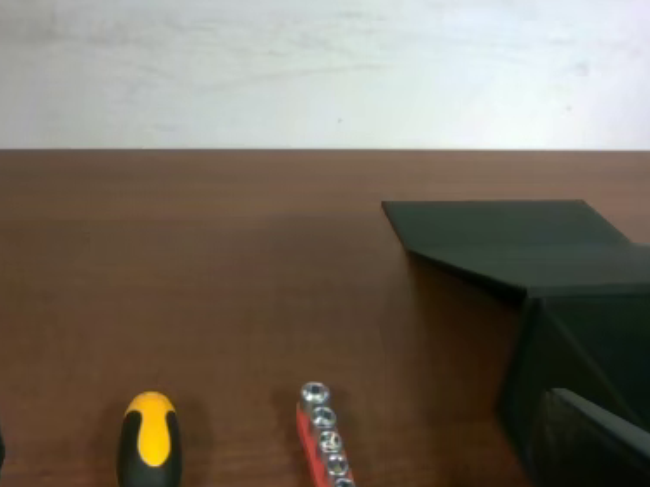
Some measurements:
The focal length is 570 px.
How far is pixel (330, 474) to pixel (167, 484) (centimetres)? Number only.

7.3

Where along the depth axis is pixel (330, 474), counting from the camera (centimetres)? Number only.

26.1

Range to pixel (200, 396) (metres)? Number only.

0.317

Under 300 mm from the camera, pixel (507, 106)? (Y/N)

N

